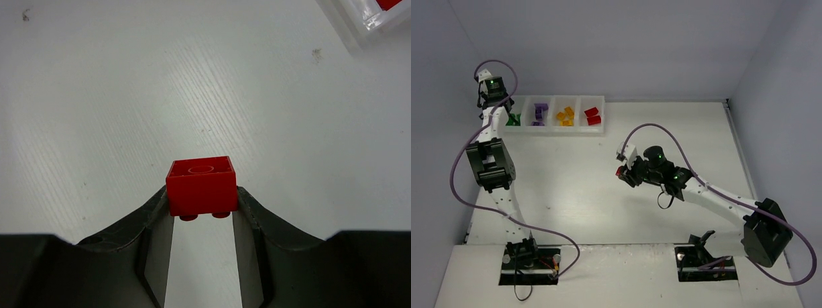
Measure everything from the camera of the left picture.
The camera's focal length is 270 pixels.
Query: What is the distance between the camera and the red brick near (x=201, y=186)?
Result: 4.7 inches.
Query: Tell me the distance from the viewpoint to pixel (x=191, y=184).
Result: 4.7 inches.
Query: Is pixel (x=279, y=9) more distant from the camera than 30 inches? Reply YES or NO.
Result: NO.
Query: Order pixel (x=217, y=204) and pixel (x=125, y=125) by distance to the camera: which is closest?
Result: Pixel (x=217, y=204).
